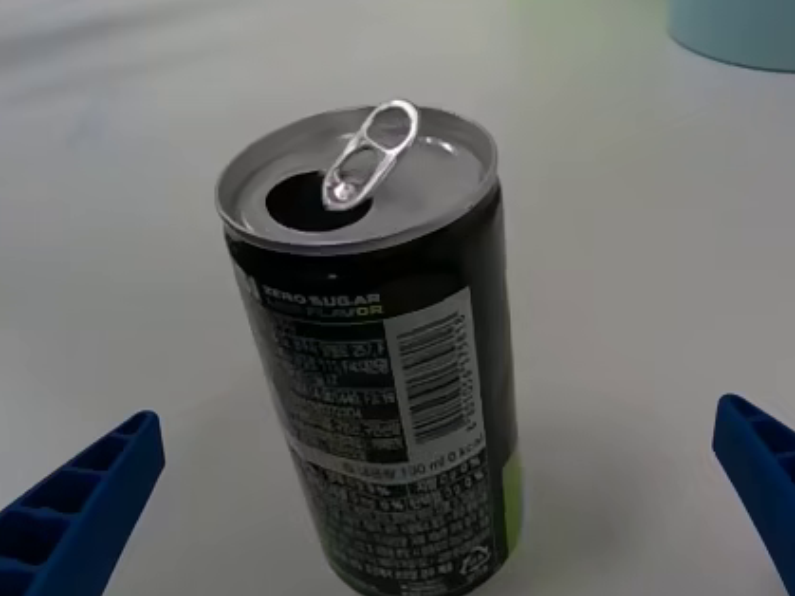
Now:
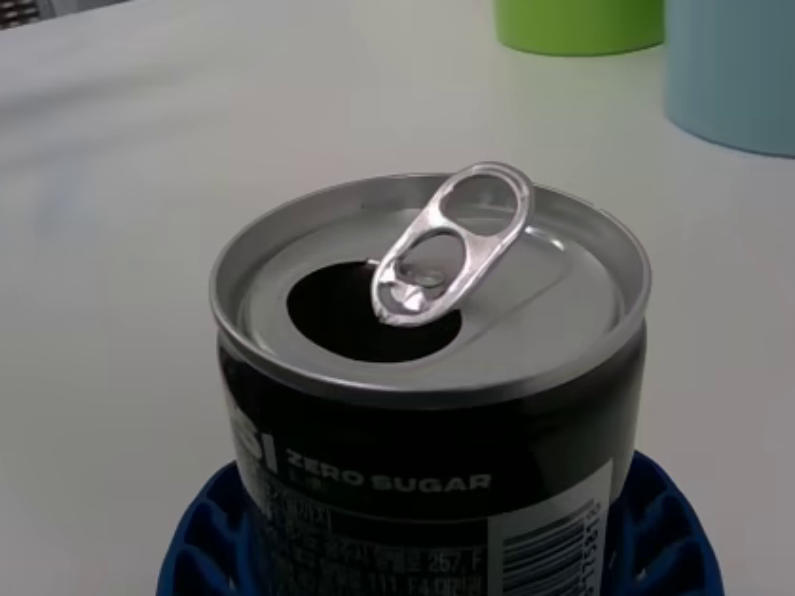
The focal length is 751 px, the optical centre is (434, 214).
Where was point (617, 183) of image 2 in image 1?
[622, 99]
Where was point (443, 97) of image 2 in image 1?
[458, 26]
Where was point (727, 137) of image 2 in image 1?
[728, 57]
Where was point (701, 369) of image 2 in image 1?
[691, 252]
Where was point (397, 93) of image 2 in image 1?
[414, 24]
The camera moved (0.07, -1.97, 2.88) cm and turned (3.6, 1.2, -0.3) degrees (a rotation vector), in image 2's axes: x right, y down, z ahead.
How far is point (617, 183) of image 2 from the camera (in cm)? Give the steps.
Same point in image 1: (622, 99)
Lens distortion: small
Corrected for the turn = (622, 99) rotated by (-3.6, -1.2, 0.3) degrees = (604, 148)
Disparity in y = 148 - 183 = -35 px
Pixels from centre = 148 - 214 = -66 px
Depth = (focal length * move down - pixels from centre * move ahead) / disparity = (751 * (-1.97) - (-66) * 2.88) / (-35) = (-1479.47 - (-190.08)) / (-35) = -1289.39 / (-35) = 36.8 cm
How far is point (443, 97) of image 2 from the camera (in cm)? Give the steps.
Same point in image 1: (458, 26)
Lens distortion: small
Corrected for the turn = (458, 26) rotated by (-3.6, -1.2, 0.3) degrees = (443, 76)
Disparity in y = 76 - 97 = -21 px
Pixels from centre = 76 - 214 = -138 px
Depth = (focal length * move down - pixels from centre * move ahead) / disparity = (751 * (-1.97) - (-138) * 2.88) / (-21) = (-1479.47 - (-397.44)) / (-21) = -1082.03 / (-21) = 51.5 cm
